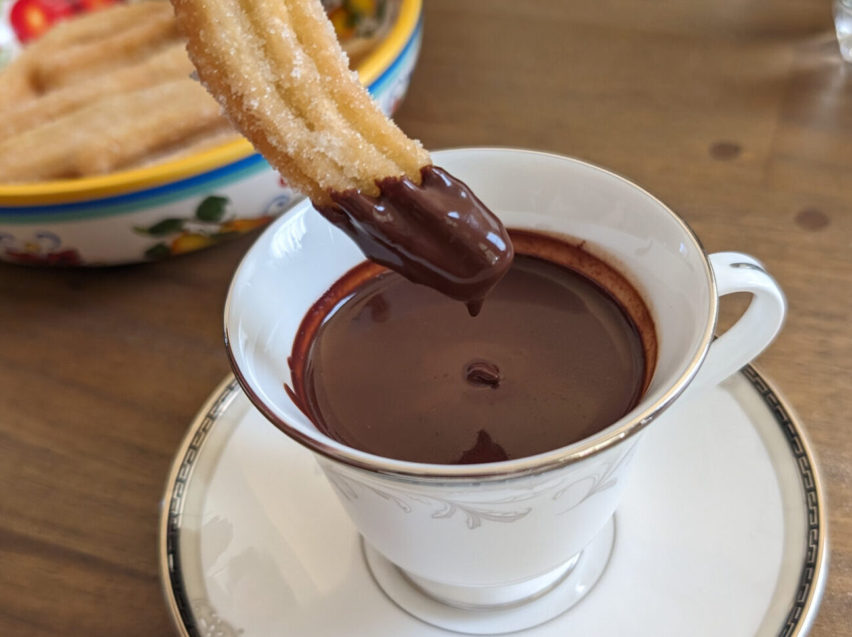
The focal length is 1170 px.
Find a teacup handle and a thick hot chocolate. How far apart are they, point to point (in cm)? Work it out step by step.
Teacup handle: pixel (748, 323), depth ≈ 20.1 cm
Thick hot chocolate: pixel (472, 363), depth ≈ 21.2 cm
Gap in the image plane ≈ 4.8 cm
Depth gap = 21.2 - 20.1 = 1.1 cm
Total distance = √(gap in the image plane² + depth gap²) = √(4.8² + 1.1²) = 4.9 cm
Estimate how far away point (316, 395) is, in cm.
21.3
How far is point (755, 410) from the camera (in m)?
0.23
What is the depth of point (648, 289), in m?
0.21
